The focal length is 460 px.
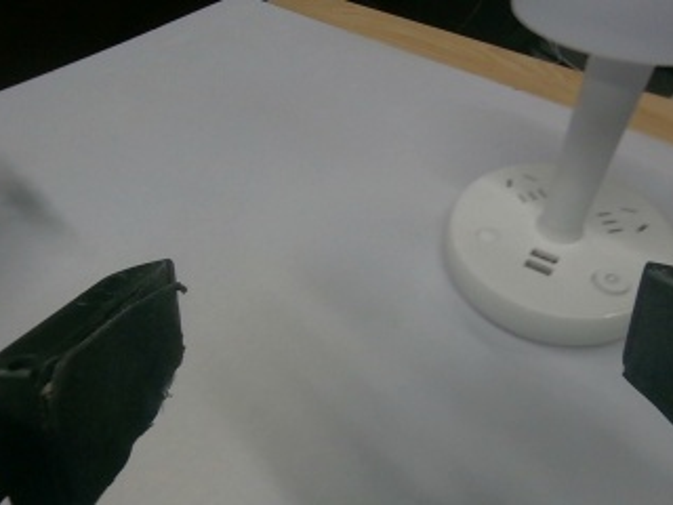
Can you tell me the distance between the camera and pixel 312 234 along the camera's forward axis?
295mm

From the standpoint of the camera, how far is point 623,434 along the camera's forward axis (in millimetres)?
195

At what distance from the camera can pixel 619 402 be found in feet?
0.671

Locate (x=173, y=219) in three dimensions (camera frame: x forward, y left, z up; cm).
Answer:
(31.8, 11.2, 2.2)

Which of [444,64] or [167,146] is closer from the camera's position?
[167,146]

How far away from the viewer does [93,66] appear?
1.586 feet

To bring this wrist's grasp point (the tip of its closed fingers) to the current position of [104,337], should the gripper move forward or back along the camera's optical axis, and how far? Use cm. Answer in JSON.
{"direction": "back", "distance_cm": 4.6}

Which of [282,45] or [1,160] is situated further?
[282,45]

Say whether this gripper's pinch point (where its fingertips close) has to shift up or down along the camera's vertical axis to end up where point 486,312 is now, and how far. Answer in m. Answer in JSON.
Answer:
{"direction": "down", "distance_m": 0.022}

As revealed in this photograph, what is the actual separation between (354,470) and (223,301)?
12.0 centimetres

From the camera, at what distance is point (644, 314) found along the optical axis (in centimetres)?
8.1

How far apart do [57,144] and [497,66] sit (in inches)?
15.88

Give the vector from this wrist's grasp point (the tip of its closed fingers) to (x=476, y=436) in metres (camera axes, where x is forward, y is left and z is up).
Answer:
(0.090, -0.050, -0.074)

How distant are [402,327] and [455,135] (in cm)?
17.8

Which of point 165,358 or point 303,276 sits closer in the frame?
point 165,358

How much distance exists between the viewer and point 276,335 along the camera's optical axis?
248 millimetres

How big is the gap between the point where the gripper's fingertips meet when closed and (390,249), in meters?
0.170

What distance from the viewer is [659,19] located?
0.126m

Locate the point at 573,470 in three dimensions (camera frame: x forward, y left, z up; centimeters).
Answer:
(18.8, -10.1, -9.2)

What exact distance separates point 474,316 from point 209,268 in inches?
6.30

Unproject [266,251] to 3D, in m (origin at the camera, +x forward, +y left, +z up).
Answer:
(0.290, 0.044, 0.001)

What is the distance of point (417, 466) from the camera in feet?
0.645

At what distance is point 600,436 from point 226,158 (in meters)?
0.302

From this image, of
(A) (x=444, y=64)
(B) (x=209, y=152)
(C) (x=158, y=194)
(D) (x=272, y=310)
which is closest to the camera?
(D) (x=272, y=310)

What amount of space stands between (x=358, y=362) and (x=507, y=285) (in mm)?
84

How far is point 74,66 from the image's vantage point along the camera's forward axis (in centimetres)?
48.7

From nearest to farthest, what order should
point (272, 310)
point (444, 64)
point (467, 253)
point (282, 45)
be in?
point (467, 253) → point (272, 310) → point (444, 64) → point (282, 45)
